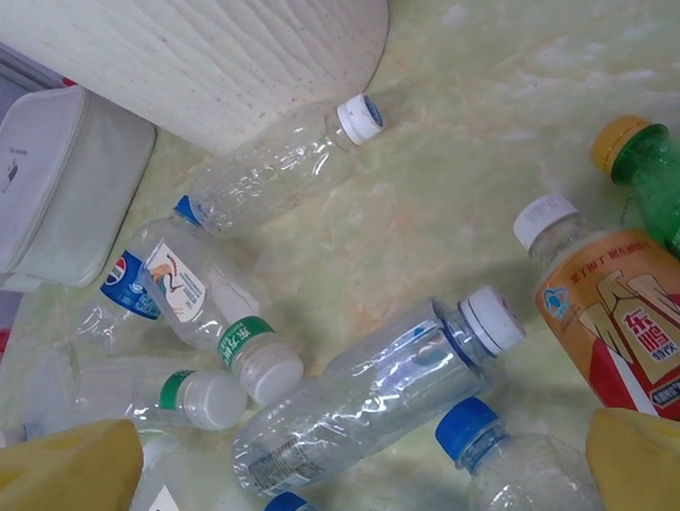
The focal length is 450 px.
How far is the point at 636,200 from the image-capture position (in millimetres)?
209

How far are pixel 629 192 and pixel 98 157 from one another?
1.677 feet

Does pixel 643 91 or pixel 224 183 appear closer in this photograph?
pixel 643 91

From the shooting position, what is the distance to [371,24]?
356 millimetres

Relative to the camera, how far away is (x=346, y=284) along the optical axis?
321 millimetres

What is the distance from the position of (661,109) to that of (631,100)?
0.017 m

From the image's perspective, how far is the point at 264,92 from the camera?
0.328m

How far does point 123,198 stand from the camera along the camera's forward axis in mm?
535

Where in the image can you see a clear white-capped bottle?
(374,391)

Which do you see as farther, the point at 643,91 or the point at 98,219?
the point at 98,219

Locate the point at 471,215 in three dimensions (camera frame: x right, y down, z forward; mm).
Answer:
(83, -25, 281)

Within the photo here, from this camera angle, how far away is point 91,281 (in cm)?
53.6

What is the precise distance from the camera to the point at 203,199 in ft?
1.169

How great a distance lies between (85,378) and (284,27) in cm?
32.0

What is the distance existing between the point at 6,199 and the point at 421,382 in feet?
1.816

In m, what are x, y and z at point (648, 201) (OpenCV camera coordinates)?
(0.137, -0.024, 0.193)

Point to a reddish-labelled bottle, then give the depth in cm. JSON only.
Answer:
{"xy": [626, 329], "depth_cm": 16.4}

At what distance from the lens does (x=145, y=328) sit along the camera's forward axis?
408 mm

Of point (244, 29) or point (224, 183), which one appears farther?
point (224, 183)
